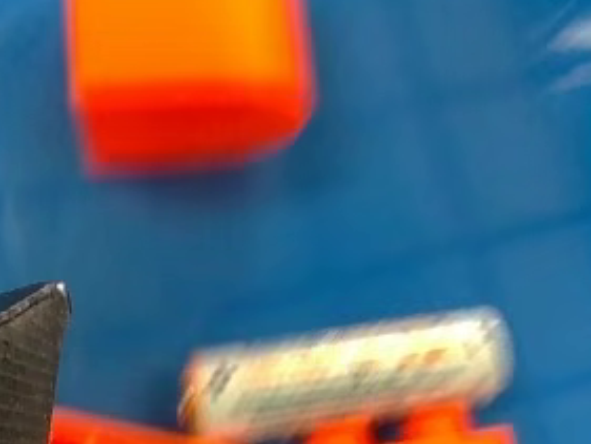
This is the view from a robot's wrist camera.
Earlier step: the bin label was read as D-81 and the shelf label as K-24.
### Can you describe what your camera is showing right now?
A blurry view shows an orange-red block at the top and a pale cylinder that looks like a battery near some orange-red pieces at the bottom, all over a blue surface, with a dark gripper tip at the lower left.

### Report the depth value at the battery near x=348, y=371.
Approximately 0.129m.

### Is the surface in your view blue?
Yes, it's blue.

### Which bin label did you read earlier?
D-81

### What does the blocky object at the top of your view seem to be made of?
It seems to be made of plastic, though the blur makes it hard to be certain.

